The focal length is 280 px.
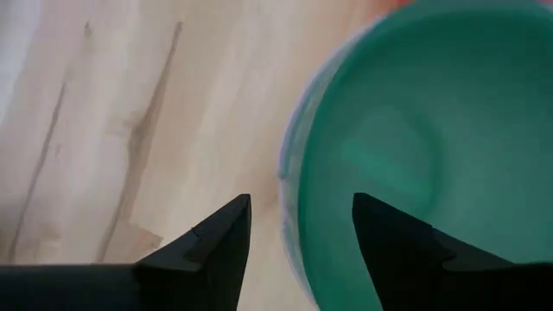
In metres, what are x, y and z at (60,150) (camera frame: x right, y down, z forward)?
(-0.194, -0.007, 0.245)

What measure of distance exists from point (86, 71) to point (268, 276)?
0.772ft

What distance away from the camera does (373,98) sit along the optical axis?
0.516 ft

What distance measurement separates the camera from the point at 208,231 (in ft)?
0.23

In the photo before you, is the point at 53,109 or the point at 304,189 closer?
the point at 304,189

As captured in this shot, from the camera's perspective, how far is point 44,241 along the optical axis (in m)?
0.25

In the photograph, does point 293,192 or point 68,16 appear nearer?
point 293,192

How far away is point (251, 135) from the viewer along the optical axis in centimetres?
22.8

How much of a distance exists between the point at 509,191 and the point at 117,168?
0.28 m

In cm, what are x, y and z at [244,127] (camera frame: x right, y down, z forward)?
(-2.8, -2.5, 22.9)

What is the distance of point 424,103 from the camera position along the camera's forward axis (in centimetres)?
16.3

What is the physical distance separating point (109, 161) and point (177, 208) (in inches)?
2.88

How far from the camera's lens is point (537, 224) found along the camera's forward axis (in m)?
0.15

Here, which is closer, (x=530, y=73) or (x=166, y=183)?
(x=530, y=73)

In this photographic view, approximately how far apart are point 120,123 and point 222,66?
0.332 ft

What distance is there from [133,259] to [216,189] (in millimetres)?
96

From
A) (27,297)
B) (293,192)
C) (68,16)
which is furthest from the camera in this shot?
(68,16)

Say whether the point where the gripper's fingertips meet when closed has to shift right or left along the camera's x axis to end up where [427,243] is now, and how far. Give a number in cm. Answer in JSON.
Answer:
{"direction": "right", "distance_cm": 2.5}

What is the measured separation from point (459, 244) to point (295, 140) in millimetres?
85

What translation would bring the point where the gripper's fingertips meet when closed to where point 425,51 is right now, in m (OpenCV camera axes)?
(0.067, -0.075, 0.037)

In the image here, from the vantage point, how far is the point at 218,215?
0.08 metres

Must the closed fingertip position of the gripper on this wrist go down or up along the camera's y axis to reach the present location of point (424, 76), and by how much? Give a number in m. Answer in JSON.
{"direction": "up", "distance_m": 0.065}

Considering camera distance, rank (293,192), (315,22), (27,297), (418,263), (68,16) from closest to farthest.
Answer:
(27,297) → (418,263) → (293,192) → (315,22) → (68,16)

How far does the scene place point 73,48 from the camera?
0.24 m

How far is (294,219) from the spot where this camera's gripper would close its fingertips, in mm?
30

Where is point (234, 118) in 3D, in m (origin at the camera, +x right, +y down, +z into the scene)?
(-0.036, -0.032, 0.229)

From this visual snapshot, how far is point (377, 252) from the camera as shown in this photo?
0.277 ft
